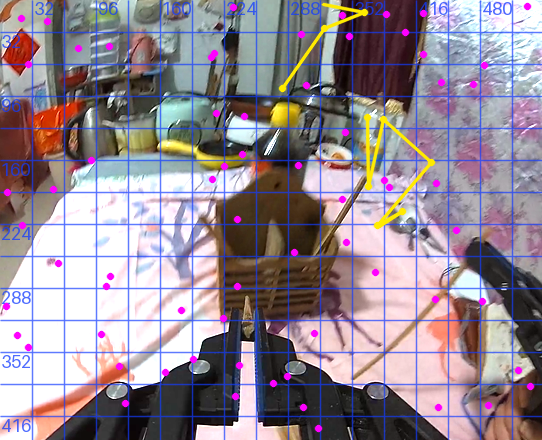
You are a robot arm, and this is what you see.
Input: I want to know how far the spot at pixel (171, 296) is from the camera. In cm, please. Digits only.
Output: 36.3
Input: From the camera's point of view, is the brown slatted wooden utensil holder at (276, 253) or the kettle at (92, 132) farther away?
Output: kettle
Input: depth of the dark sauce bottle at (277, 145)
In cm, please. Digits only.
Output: 31.9
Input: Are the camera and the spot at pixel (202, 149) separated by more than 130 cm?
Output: No.
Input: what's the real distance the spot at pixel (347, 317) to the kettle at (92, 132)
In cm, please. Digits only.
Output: 97.3
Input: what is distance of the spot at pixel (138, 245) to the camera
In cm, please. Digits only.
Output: 44.4
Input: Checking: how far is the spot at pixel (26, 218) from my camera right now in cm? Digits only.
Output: 123.2
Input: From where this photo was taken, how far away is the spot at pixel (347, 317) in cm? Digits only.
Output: 37.8
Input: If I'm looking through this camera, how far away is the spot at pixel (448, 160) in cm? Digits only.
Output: 60.8
